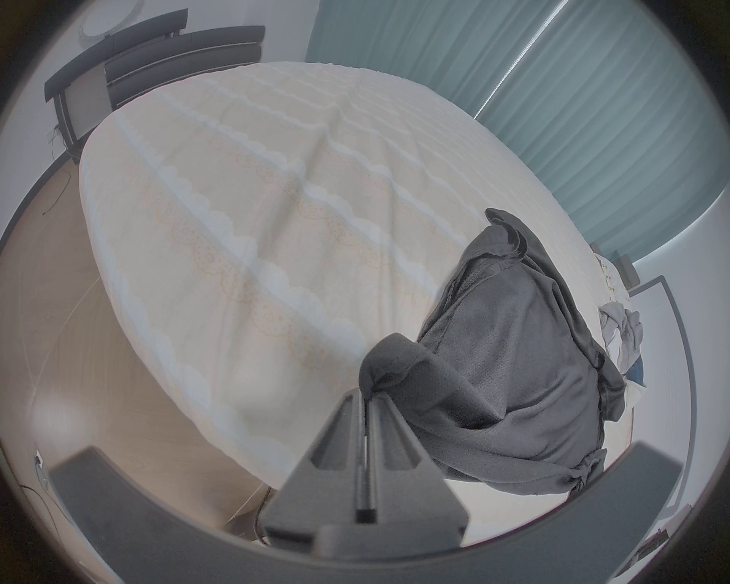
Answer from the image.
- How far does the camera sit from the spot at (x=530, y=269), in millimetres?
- 211 mm
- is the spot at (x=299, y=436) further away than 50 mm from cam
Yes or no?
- yes
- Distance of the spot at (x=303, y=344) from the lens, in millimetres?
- 102 mm
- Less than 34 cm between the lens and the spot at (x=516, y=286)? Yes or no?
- yes
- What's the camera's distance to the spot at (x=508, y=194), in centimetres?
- 32.8 cm
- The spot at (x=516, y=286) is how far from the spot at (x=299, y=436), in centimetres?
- 23.8 cm
